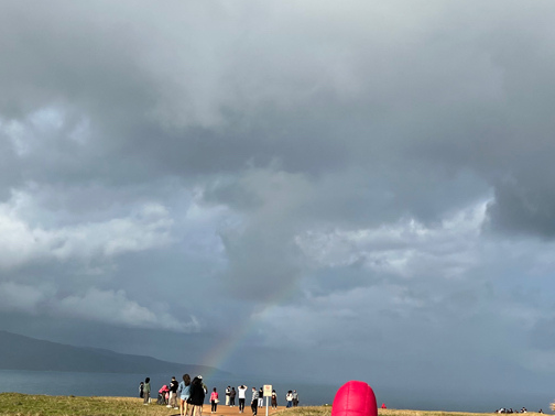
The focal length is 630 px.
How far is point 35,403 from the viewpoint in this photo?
36.4 m

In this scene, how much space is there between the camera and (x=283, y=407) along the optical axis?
4045cm

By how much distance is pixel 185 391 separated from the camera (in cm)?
2812

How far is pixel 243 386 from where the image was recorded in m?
40.8

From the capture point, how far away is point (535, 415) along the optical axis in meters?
41.2

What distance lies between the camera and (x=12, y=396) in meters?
39.0

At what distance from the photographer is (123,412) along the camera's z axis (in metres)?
33.4
